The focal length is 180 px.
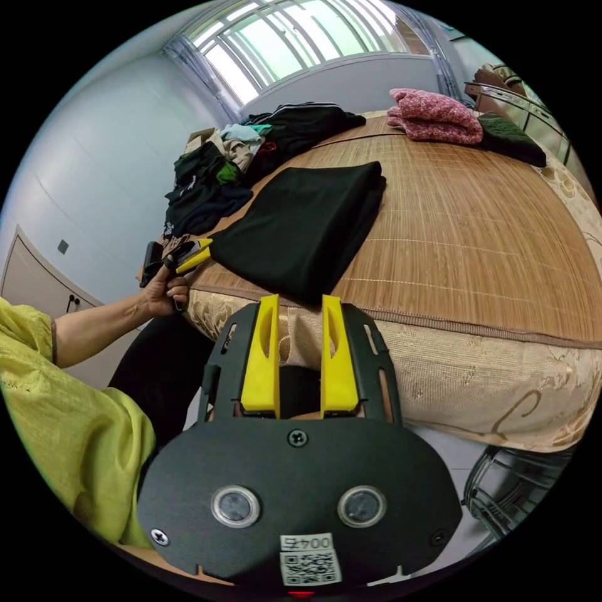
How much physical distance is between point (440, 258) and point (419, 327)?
0.085 metres

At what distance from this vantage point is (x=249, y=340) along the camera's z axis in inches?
3.32

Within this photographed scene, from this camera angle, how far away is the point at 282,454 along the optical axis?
40mm

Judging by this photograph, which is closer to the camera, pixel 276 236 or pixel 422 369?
pixel 422 369

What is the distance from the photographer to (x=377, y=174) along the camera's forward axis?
22.6 cm

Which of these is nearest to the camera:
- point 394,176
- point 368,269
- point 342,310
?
point 342,310

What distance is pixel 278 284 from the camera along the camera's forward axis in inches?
8.34

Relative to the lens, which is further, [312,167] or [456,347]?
[312,167]

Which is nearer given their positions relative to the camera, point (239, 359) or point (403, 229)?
point (239, 359)

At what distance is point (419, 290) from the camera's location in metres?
0.146

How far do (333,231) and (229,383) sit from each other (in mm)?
198

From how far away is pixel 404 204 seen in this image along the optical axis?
0.206m

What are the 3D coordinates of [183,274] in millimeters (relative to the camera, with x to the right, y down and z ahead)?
(-270, -73, 341)

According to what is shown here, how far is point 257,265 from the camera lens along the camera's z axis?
24.8cm

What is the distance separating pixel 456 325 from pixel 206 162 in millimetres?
825

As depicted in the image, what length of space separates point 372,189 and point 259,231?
8.19 inches

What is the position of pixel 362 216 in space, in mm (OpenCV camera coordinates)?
(83, -125, 217)

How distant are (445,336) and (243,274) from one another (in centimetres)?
26.6

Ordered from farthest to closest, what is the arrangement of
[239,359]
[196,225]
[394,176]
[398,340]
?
[196,225], [394,176], [398,340], [239,359]

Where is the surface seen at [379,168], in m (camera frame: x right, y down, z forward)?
(0.127, -0.228, 0.223)

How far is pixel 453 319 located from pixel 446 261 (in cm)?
6.8

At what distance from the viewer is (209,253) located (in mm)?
339

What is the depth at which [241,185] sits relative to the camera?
530 millimetres
